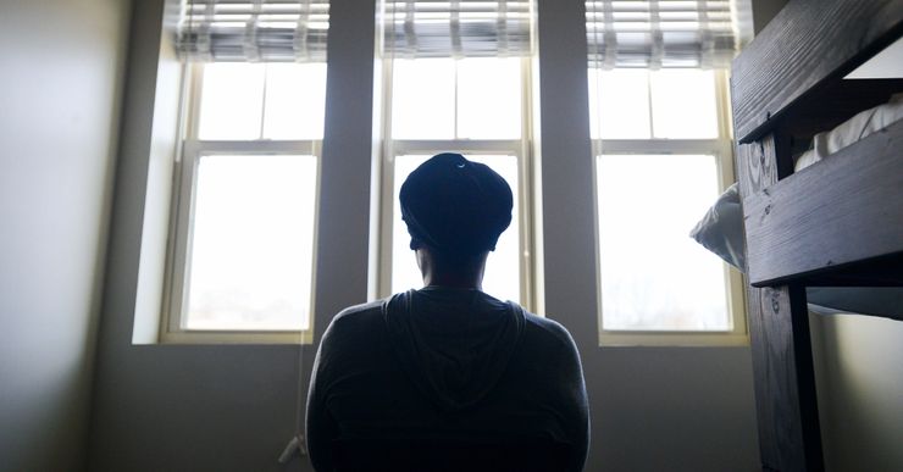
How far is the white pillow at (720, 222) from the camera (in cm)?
128.7
